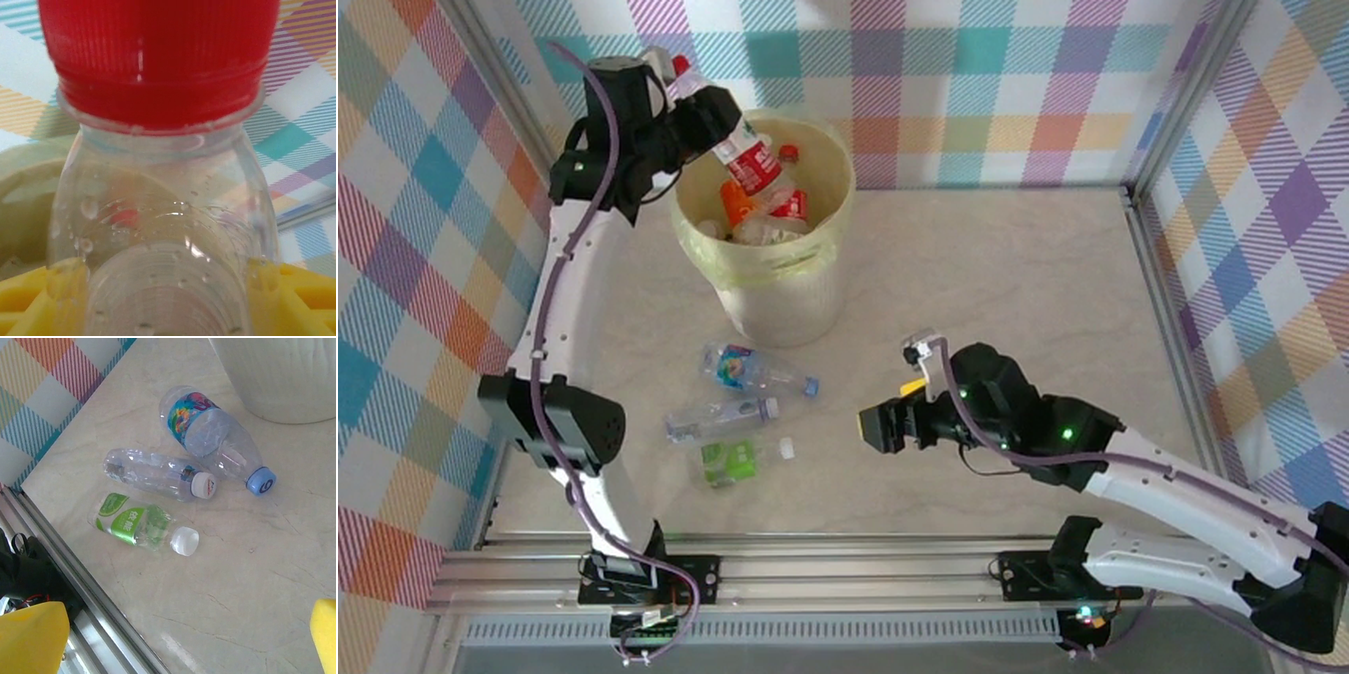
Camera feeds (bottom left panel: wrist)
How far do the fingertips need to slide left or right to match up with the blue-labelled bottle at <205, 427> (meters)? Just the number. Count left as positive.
-0.023
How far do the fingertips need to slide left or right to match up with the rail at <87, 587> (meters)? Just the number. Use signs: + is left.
+0.143
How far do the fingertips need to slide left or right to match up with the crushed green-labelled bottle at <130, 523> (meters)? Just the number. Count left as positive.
+0.068
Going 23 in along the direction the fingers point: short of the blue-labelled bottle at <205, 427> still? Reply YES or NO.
NO.
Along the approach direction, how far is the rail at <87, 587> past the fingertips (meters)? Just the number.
0.248
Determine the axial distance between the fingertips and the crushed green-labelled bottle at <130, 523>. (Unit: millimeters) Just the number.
232
